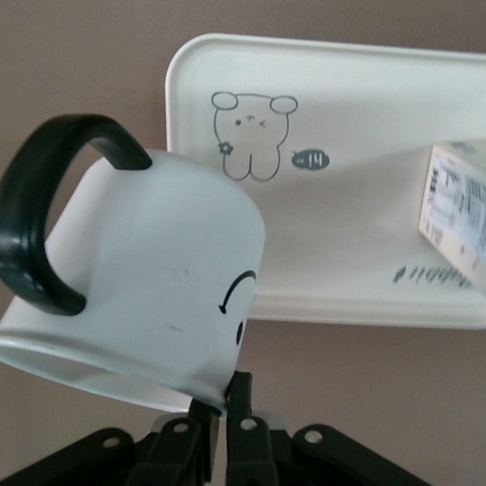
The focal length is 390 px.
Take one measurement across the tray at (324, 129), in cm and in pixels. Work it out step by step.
True size ≈ 22.3 cm
Edge pixels: (352, 323), (373, 47)
Size in pixels = sqrt((373 - 352)^2 + (323 - 47)^2) = 277 px
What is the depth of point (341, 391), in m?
0.403
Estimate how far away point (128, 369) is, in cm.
11.3
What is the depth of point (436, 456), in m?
0.456
